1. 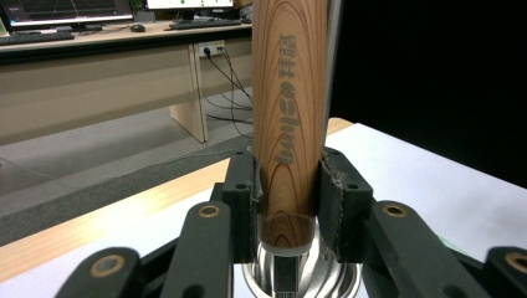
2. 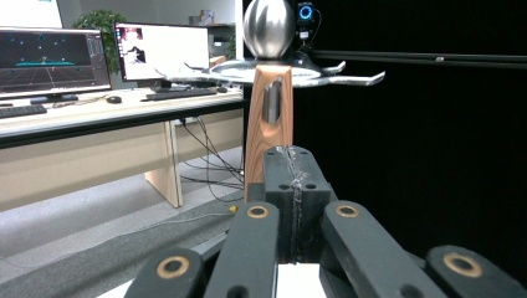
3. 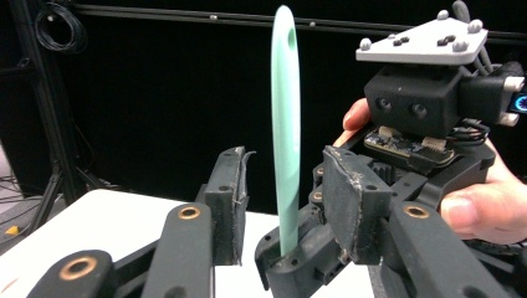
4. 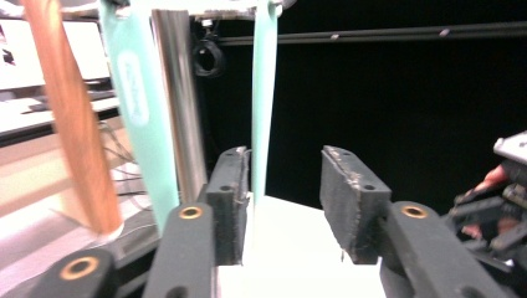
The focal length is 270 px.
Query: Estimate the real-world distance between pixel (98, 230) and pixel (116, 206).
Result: 14 millimetres
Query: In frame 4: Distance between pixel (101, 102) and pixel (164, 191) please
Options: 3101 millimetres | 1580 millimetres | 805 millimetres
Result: 1580 millimetres
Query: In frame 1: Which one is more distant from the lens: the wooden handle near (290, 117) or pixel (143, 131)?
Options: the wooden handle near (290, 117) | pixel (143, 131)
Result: pixel (143, 131)
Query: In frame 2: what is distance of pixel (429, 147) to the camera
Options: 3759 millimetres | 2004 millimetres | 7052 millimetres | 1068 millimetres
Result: 1068 millimetres
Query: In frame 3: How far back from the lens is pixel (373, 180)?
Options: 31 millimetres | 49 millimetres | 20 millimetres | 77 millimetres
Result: 77 millimetres
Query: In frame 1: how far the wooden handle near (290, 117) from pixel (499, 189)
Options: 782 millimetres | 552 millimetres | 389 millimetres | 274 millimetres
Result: 552 millimetres
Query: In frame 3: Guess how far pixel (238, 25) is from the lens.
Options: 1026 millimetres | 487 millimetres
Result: 1026 millimetres
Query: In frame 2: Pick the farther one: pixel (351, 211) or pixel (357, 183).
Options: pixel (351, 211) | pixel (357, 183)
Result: pixel (357, 183)
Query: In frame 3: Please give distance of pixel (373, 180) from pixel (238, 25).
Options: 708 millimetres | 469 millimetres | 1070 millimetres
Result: 1070 millimetres
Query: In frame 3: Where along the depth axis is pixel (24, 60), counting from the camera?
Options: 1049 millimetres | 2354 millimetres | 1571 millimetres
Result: 1049 millimetres
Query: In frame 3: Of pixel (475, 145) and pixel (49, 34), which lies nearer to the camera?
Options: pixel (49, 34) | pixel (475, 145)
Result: pixel (475, 145)
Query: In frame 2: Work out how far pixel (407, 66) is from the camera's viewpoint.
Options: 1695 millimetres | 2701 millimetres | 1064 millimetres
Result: 1064 millimetres
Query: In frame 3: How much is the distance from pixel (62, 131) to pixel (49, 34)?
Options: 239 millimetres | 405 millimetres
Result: 405 millimetres
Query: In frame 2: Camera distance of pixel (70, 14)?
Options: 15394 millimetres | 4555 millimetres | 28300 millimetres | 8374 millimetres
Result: 4555 millimetres
